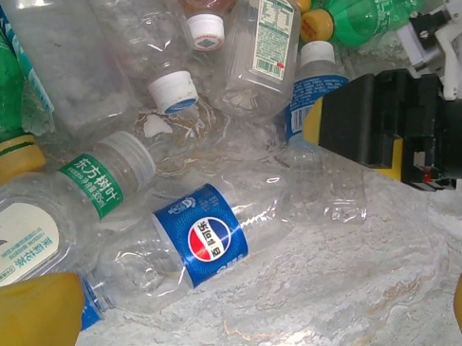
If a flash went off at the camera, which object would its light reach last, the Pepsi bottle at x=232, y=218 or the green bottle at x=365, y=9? the green bottle
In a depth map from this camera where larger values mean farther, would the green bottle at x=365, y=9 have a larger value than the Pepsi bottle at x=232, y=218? yes
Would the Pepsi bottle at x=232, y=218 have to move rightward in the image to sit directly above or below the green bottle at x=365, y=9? yes
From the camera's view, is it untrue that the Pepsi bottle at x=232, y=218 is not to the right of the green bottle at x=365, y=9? no
